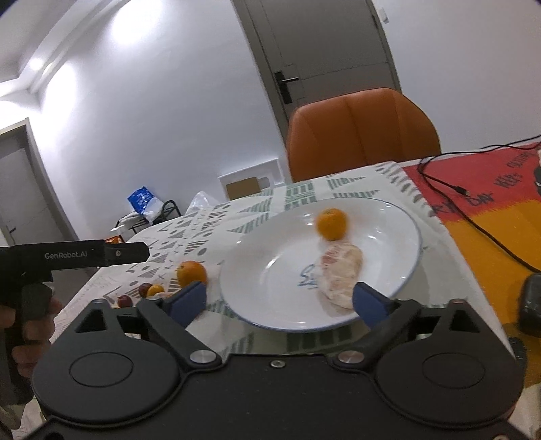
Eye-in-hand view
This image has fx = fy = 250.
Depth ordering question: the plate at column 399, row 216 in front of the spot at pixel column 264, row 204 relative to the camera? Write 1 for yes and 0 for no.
1
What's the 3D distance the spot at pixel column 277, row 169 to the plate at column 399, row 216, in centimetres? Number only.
154.5
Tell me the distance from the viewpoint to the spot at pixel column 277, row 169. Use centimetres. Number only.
173.6
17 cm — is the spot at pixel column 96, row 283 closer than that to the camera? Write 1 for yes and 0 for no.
0
